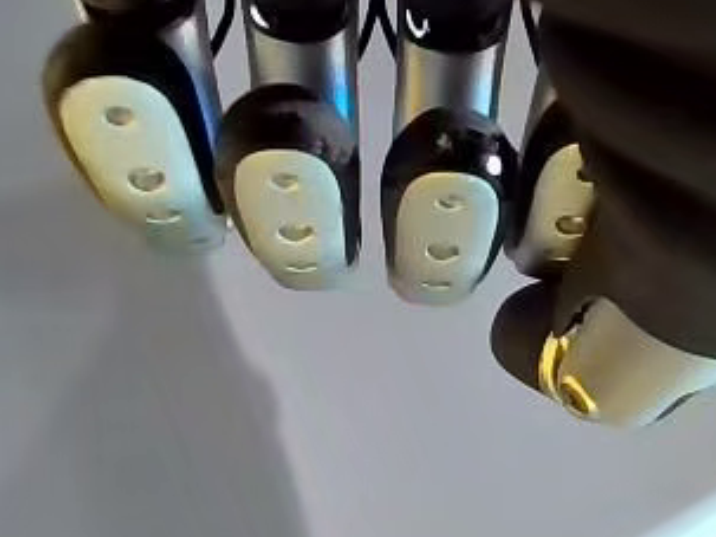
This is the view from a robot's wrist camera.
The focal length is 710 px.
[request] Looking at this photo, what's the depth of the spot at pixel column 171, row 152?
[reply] It's about 10.5 centimetres away.
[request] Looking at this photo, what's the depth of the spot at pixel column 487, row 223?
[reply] It's about 10.2 centimetres away.
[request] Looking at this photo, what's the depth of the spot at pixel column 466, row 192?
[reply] It's about 10.0 centimetres away.
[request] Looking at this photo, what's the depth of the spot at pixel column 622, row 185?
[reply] It's about 6.7 centimetres away.
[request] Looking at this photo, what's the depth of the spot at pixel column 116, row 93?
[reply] It's about 9.6 centimetres away.
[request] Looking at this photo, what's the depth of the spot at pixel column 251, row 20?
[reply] It's about 12.8 centimetres away.
